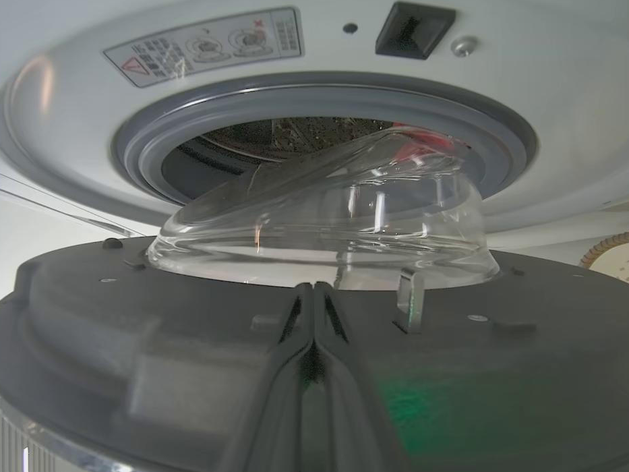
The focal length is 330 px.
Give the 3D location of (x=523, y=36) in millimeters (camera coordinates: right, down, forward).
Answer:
(70, -67, 113)

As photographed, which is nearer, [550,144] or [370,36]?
[370,36]

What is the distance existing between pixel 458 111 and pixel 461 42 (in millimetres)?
49

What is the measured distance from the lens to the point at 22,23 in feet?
0.279

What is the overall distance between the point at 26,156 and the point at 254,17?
0.197 meters

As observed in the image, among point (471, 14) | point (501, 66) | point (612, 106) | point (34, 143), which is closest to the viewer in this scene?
point (471, 14)

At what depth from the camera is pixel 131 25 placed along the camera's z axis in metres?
0.110

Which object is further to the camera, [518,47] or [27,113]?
[27,113]

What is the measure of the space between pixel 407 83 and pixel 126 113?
0.477 feet

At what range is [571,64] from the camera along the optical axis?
0.126 meters

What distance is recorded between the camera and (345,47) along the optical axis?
0.125 metres

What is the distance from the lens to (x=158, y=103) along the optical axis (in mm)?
169

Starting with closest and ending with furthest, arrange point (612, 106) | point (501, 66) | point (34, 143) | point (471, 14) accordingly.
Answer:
point (471, 14)
point (501, 66)
point (612, 106)
point (34, 143)

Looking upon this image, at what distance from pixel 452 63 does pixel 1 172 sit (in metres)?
0.282

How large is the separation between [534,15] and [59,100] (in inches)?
7.87

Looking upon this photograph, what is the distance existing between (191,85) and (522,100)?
15.4 cm

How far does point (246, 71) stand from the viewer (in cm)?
14.1

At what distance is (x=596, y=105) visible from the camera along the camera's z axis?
0.510 feet

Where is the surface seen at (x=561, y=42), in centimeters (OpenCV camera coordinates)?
(8.4, -6.6, 11.3)

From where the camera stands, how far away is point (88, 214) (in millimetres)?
340

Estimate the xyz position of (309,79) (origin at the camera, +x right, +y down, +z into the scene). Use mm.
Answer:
(-3, -71, 151)

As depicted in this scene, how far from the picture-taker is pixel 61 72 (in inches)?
5.21

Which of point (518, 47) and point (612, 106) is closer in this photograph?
point (518, 47)
